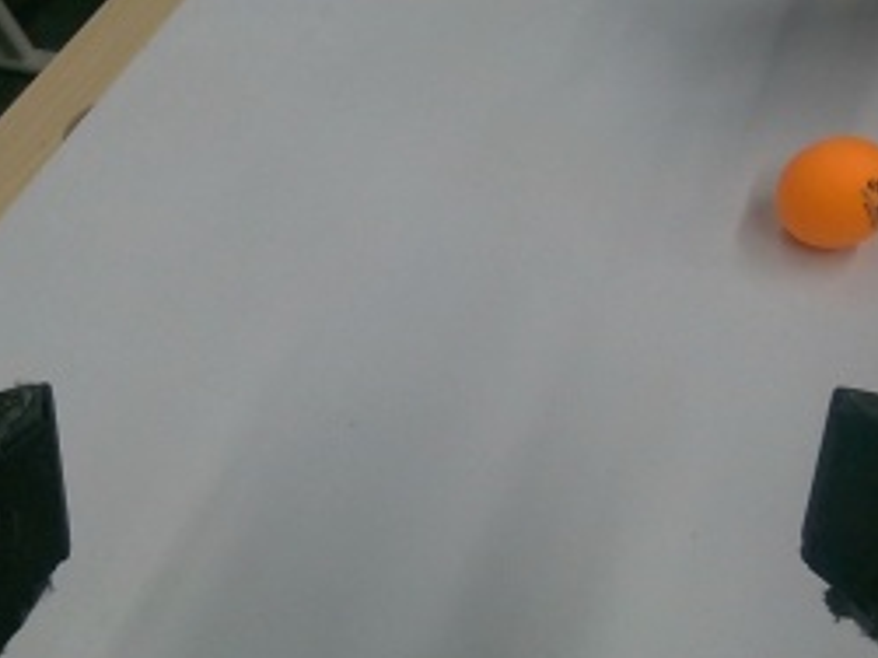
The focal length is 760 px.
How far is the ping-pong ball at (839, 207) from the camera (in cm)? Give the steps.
Real size ≈ 3.9 cm
Edges: (839, 138), (839, 246)
Size in pixels = 246 - 138 = 108 px
Distance = focal length * real size / size in pixels = 760 * 3.9 / 108 = 27.4 cm
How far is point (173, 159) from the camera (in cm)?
40.9
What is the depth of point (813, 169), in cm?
27.3
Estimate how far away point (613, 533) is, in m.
0.255
